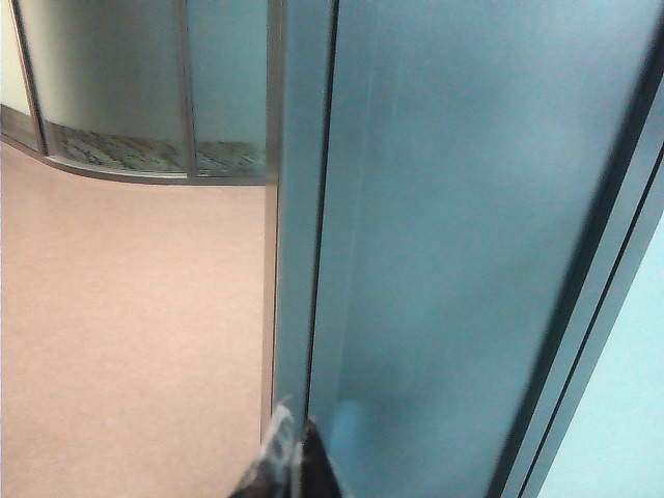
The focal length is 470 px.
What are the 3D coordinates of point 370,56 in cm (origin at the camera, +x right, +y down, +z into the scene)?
(1.7, -11.2, 27.3)

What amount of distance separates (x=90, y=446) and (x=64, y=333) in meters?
0.458

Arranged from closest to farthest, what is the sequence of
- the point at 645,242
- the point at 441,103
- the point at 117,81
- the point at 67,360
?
the point at 441,103, the point at 645,242, the point at 67,360, the point at 117,81

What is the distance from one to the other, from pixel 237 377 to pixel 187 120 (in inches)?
61.81

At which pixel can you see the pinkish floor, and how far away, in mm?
(126,332), 1483 mm

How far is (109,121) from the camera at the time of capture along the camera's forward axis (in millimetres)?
2384

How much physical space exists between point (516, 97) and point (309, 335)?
22.1 centimetres

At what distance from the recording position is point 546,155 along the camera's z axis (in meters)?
0.340

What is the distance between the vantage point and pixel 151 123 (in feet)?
7.914

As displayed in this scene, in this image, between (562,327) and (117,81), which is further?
(117,81)

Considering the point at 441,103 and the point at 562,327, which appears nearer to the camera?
the point at 441,103

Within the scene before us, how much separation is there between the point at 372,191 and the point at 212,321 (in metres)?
1.357

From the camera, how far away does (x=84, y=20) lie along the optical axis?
215.0 cm

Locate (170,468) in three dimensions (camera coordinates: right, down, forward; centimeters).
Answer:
(-39.8, 51.1, 110.8)

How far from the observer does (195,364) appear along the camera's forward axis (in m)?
1.388

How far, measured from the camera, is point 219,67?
234.9 centimetres

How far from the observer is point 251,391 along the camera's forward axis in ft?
4.332

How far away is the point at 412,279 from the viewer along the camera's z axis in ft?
1.186
